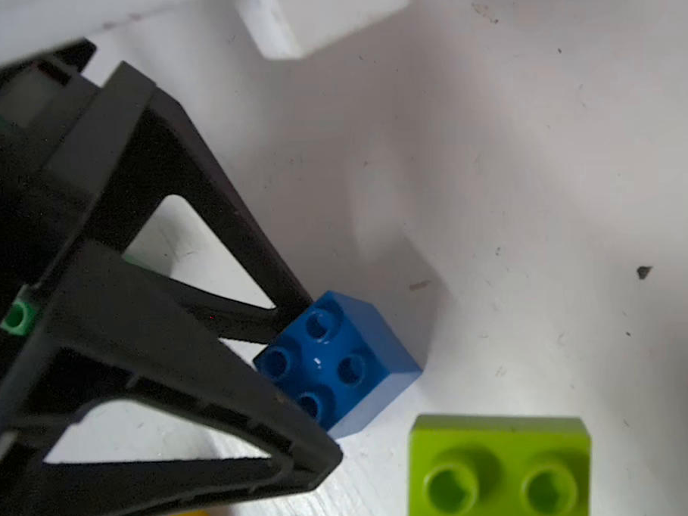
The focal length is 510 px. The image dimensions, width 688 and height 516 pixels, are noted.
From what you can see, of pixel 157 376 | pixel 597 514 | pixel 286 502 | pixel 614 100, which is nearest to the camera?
pixel 157 376

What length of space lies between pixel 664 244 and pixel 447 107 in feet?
0.315

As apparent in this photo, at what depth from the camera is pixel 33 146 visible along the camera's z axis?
0.368 ft

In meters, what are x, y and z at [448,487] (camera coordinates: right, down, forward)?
(0.017, 0.034, 0.079)

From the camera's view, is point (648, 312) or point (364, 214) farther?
point (364, 214)

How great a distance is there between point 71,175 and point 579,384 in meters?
0.148

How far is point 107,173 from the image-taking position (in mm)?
113

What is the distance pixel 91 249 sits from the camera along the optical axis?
10.8 centimetres

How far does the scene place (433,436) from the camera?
3.18 inches

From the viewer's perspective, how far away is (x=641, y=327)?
0.513 ft

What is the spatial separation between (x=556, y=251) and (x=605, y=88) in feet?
0.203

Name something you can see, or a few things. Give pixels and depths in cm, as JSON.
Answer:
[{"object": "long lime green brick", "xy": [497, 467], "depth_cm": 7.7}]

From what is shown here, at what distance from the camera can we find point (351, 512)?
0.186 m

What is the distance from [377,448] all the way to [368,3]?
145mm

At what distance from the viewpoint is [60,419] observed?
11.3cm

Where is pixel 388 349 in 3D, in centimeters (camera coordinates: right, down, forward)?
(1.5, 2.8, 16.6)

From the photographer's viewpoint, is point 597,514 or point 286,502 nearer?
point 597,514

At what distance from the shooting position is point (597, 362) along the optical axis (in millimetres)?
160
